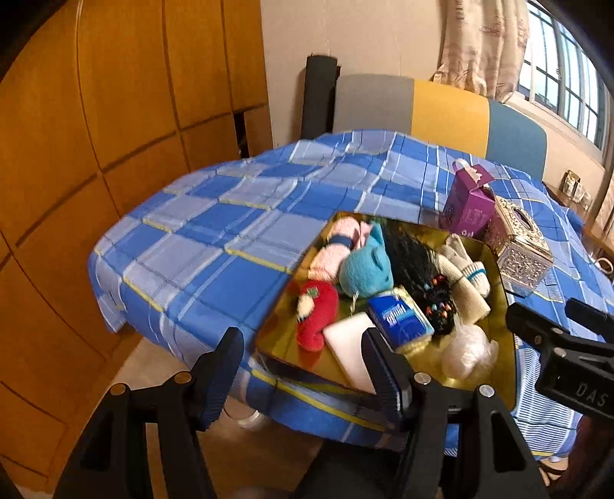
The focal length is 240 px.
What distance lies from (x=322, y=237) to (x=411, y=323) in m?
0.18

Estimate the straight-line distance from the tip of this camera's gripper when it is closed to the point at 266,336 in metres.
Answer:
0.12

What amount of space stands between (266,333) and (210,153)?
3.444ft

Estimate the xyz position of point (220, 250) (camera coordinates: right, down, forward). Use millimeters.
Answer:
(-148, -32, 411)

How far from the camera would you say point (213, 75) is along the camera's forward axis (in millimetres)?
772

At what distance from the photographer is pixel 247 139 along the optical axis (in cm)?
115.6

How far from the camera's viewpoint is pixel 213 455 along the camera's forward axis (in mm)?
561

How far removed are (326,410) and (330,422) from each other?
0.01 meters

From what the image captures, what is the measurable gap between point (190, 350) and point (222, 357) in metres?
0.26

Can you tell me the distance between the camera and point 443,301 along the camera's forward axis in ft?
0.83

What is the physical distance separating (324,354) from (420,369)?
0.374 feet

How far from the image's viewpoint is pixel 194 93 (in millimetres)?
736

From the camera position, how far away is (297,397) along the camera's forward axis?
233 mm

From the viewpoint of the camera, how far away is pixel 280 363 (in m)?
0.21

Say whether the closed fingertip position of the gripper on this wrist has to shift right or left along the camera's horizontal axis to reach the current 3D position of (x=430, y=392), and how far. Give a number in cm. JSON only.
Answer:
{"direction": "right", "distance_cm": 4.5}

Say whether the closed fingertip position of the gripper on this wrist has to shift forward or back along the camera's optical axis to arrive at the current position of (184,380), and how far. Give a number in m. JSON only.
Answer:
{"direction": "back", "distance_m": 0.059}

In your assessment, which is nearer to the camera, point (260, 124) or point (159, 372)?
point (159, 372)

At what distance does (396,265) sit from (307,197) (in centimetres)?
30.0

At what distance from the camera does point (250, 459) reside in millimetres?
563

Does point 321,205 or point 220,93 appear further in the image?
point 220,93

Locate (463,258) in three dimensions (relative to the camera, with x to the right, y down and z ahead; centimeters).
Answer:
(24.2, -1.4, 29.3)

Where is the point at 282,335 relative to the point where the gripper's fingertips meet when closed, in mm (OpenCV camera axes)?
(-23, 44, 140)

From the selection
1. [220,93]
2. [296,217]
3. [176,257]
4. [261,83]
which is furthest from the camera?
[261,83]

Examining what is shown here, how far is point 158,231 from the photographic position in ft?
1.60

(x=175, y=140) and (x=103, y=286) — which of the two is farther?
(x=175, y=140)

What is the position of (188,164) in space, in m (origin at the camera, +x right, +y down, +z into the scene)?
(-0.494, -0.453, 0.871)

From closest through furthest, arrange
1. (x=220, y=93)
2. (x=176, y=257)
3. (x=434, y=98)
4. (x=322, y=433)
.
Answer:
(x=322, y=433) → (x=176, y=257) → (x=434, y=98) → (x=220, y=93)
